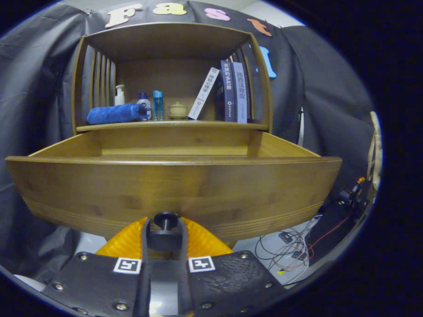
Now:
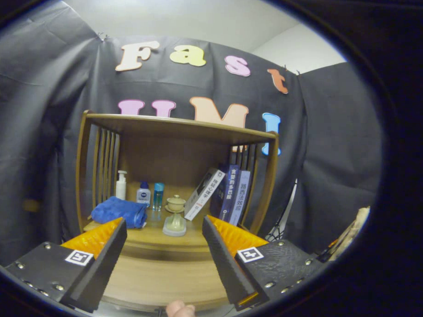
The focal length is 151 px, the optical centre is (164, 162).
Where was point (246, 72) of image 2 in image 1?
[226, 18]
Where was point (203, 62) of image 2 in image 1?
[184, 12]
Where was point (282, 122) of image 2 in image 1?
[271, 53]
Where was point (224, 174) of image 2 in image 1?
[218, 70]
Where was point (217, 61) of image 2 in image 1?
[197, 11]
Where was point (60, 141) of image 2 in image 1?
[59, 86]
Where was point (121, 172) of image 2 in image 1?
[118, 87]
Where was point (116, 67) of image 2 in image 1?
[106, 25]
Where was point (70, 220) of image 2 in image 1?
hidden
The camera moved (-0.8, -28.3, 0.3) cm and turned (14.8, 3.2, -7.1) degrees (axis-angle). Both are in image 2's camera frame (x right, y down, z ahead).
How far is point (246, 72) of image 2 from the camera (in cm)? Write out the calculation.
Match in image 1: (226, 18)
Lens distortion: too large to triangulate
Estimated depth ~ 75.6 cm
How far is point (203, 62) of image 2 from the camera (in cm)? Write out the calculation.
Match in image 1: (184, 12)
Lens distortion: too large to triangulate
Estimated depth ~ 75.4 cm
